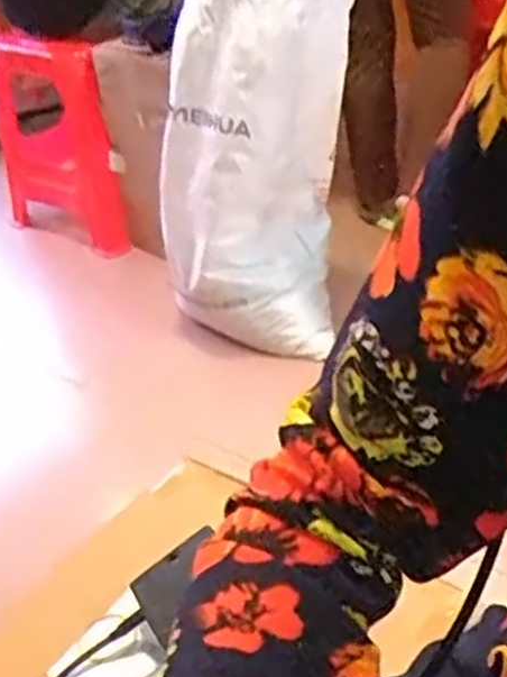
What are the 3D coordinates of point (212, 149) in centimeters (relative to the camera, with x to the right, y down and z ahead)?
(-7.5, -35.0, 158.9)

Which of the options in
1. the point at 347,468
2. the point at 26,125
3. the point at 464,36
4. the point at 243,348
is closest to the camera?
the point at 347,468

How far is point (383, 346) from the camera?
30.7 centimetres

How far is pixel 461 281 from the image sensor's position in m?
0.28

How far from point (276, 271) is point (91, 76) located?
2.760 ft

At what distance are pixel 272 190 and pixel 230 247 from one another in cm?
12.9

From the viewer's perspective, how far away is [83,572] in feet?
2.32

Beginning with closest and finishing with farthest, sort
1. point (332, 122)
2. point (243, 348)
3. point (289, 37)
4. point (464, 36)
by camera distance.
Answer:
point (289, 37) < point (332, 122) < point (243, 348) < point (464, 36)

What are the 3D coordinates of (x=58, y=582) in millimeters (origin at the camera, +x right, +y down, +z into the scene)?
(-168, 210, 697)

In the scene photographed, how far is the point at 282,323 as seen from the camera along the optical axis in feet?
5.43

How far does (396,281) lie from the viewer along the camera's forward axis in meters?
0.31

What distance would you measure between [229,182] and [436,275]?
1223 millimetres

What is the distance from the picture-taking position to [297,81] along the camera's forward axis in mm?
1444

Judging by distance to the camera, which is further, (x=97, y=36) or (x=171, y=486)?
(x=97, y=36)

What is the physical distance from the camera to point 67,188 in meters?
2.32

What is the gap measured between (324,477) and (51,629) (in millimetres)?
451

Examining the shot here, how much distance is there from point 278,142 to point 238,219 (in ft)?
0.50

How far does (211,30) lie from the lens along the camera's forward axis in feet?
4.90

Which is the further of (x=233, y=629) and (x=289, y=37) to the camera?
(x=289, y=37)

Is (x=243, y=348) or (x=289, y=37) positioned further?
(x=243, y=348)

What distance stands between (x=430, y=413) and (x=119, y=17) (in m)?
1.79

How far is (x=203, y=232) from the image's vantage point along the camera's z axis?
1.48m

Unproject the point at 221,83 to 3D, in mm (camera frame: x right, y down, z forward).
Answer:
(-55, -454, 1537)
